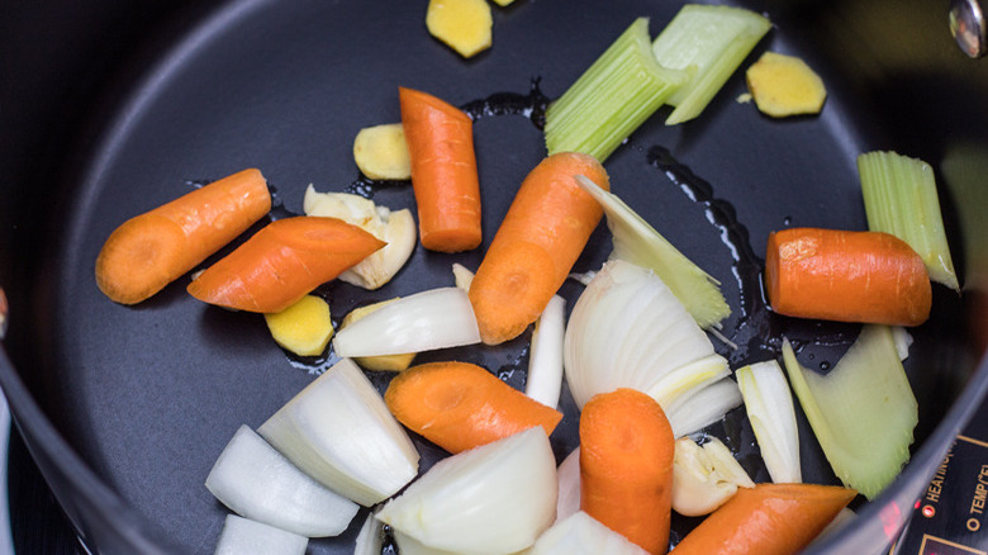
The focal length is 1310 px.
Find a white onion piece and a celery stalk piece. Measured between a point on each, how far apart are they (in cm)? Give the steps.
White onion piece: at (343, 436), depth ≈ 34.9 cm
Celery stalk piece: at (860, 409), depth ≈ 36.7 cm
Gap across the image ≈ 14.3 cm
Depth gap = 36.7 - 34.9 = 1.8 cm
Total distance = sqrt(gap across the image^2 + depth gap^2) = sqrt(14.3^2 + 1.8^2) = 14.4 cm
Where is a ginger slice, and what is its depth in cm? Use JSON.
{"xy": [784, 86], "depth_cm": 41.5}
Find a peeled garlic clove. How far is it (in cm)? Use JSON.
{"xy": [704, 477], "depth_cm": 34.8}
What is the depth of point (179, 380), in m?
0.375
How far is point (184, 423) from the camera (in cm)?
37.0
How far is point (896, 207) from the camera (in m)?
0.392
